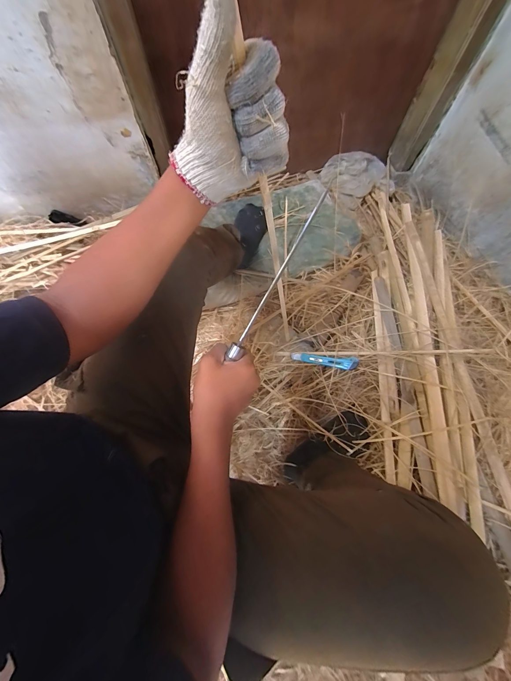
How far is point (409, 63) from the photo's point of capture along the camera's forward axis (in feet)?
2.48

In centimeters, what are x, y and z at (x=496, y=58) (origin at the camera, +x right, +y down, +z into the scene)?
(58.9, -69.0, 65.2)

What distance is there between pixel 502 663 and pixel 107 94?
4.387ft

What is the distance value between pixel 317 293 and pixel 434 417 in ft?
1.43

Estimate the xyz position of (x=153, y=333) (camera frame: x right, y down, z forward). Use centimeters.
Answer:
(-16.1, -1.1, 42.0)

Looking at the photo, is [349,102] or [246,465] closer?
[246,465]

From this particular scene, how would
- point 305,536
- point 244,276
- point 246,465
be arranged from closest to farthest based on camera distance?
point 305,536, point 246,465, point 244,276

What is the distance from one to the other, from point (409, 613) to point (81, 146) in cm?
111.4

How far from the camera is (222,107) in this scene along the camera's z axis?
0.23 m

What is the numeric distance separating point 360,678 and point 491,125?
4.181 feet

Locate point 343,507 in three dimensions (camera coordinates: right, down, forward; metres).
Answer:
(0.097, 0.185, 0.295)

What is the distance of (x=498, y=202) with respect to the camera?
2.298 feet

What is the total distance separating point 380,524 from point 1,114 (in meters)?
1.10

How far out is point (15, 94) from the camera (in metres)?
0.62

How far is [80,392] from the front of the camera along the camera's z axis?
396 mm

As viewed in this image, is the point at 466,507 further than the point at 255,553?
Yes

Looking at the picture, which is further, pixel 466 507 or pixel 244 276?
pixel 244 276

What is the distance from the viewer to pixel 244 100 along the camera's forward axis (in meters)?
0.23

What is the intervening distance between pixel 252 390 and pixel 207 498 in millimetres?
141

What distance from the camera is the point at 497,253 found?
0.71m

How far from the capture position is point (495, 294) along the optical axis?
2.296 ft

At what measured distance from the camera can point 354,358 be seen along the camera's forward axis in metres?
0.65

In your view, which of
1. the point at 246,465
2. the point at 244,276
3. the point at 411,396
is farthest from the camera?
the point at 244,276
